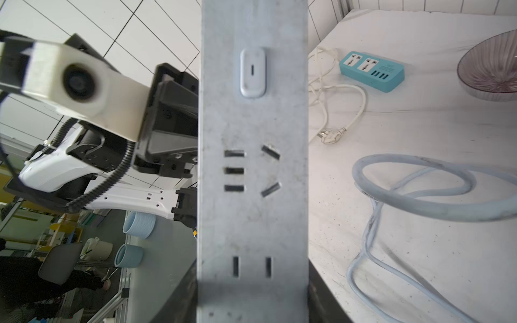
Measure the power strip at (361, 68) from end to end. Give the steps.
Physical size: about 15.8 cm
Endpoints: (339, 62), (402, 80)
Size in pixels = sqrt((402 - 339)^2 + (80 - 62)^2) = 66 px
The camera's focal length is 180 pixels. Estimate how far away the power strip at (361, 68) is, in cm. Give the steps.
Depth = focal length * physical size / size in pixels = 180 * 15.8 / 66 = 43.1 cm
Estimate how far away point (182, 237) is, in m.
0.632
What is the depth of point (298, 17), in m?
0.077
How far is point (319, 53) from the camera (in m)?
0.616
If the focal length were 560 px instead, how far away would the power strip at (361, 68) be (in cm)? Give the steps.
Depth = focal length * physical size / size in pixels = 560 * 15.8 / 66 = 134.1 cm
